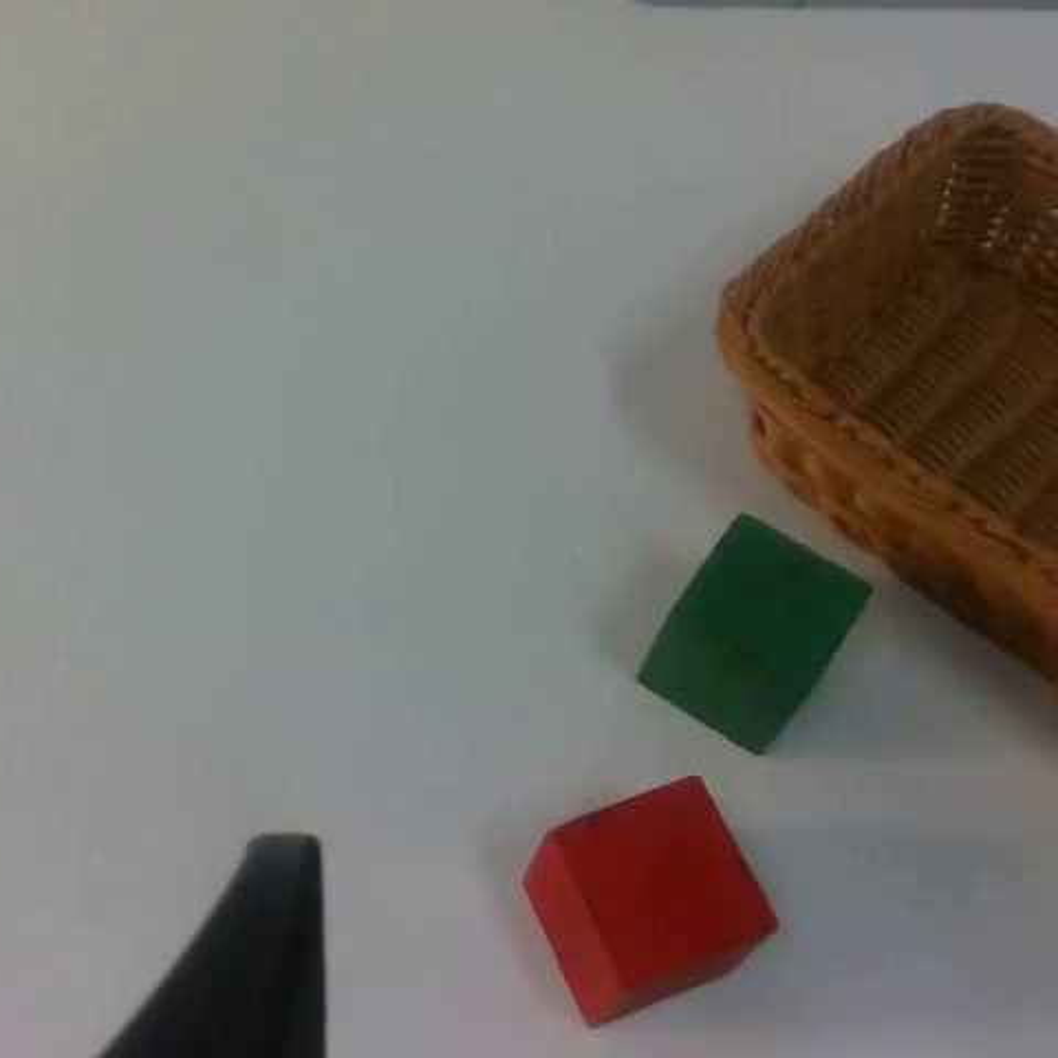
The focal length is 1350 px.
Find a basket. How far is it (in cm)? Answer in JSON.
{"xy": [889, 340], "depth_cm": 54.1}
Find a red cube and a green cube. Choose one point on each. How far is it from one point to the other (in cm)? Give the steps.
Red cube: at (649, 902), depth ≈ 37.5 cm
Green cube: at (761, 618), depth ≈ 42.5 cm
Gap in the image plane ≈ 8.9 cm
Depth gap = 42.5 − 37.5 = 5.0 cm
Straight-line distance = √(gap in the image plane² + depth gap²) = √(8.9² + 5.0²) = 10.2 cm
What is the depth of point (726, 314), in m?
0.47
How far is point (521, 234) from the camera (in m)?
0.58
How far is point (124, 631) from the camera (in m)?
0.47
